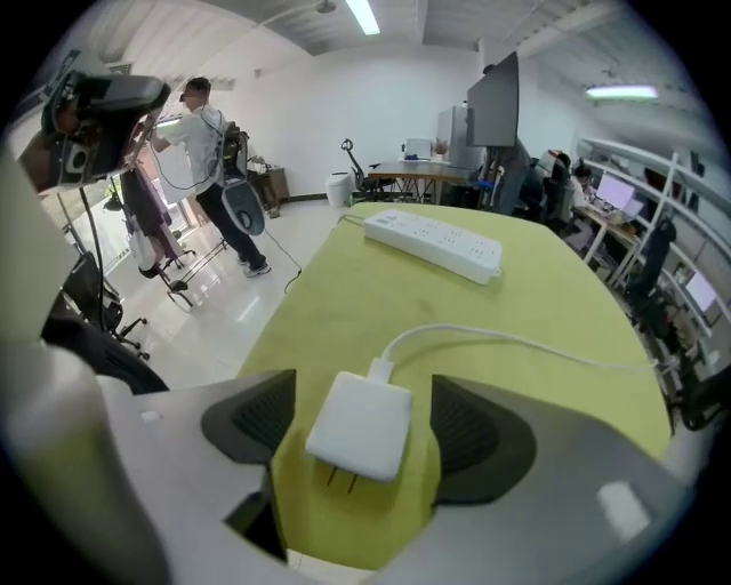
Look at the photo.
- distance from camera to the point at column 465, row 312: 16.6 centimetres.
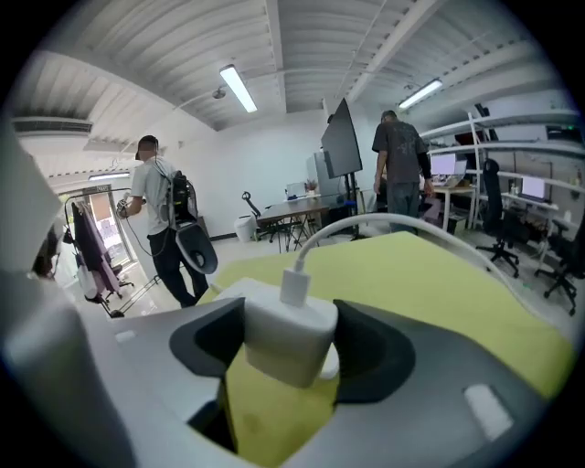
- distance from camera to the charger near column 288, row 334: 6.4 centimetres.
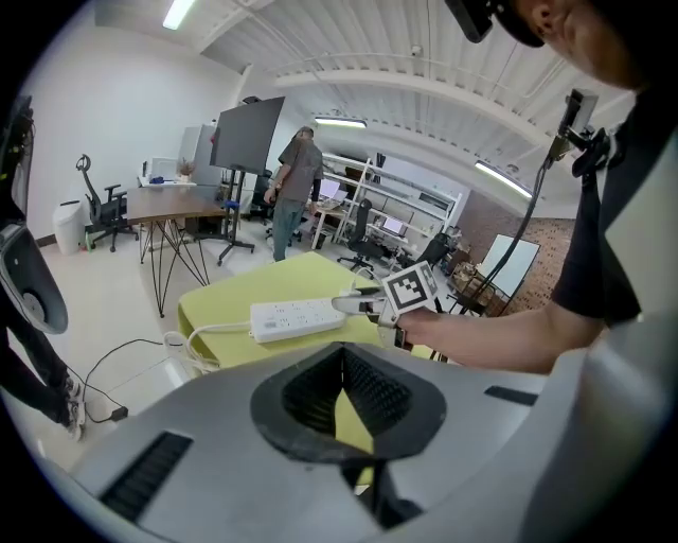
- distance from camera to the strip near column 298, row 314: 35.8 centimetres.
